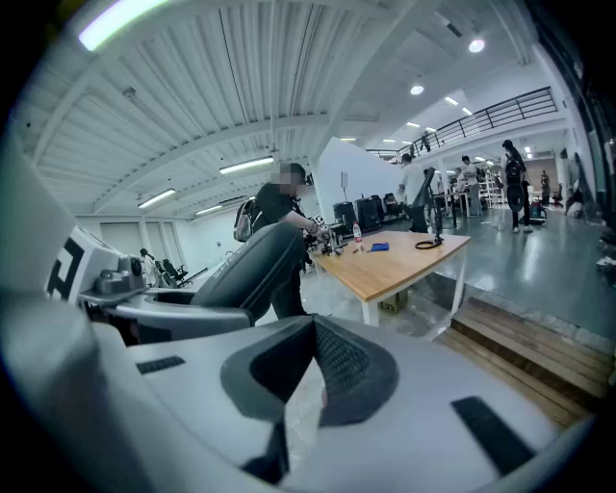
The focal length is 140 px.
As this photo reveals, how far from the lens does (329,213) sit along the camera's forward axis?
4.194 meters

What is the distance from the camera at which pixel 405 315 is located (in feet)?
4.185

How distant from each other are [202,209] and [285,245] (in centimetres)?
565.1

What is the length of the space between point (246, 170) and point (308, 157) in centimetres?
180.9

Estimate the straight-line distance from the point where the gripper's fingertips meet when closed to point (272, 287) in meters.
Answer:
0.040

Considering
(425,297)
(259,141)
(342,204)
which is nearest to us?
(425,297)

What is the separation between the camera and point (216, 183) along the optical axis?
3.617m

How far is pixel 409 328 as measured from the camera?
1.110m

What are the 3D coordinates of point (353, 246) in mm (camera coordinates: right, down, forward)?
(415, 16, 1356)

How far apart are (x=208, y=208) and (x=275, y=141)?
3.302 m

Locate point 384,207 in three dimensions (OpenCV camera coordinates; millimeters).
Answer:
(2532, -1290, 4567)

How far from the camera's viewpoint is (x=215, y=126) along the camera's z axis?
1.720m

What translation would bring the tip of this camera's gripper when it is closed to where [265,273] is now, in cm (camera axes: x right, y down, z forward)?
(-3.4, -2.7, 2.0)

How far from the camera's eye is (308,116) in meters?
2.084

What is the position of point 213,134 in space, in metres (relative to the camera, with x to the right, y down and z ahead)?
(-1.650, -1.889, 1.841)

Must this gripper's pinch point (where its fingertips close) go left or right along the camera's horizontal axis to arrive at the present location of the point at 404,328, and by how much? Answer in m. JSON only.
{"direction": "right", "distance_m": 0.909}

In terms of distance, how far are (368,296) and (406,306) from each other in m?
1.277

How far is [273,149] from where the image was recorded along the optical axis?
2.486 meters

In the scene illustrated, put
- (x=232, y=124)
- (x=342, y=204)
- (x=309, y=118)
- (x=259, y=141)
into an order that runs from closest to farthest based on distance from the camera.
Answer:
(x=232, y=124) → (x=309, y=118) → (x=259, y=141) → (x=342, y=204)

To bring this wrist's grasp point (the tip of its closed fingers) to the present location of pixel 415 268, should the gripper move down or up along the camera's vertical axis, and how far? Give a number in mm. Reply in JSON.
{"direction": "down", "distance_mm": 64}

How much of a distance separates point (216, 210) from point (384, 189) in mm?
6048

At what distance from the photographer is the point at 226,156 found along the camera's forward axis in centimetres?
272.9

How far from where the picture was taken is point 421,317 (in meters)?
1.168

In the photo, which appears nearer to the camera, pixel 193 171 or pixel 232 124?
pixel 232 124

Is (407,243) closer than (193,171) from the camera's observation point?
Yes

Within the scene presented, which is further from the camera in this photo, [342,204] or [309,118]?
[342,204]

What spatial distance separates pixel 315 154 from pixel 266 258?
4.038 meters
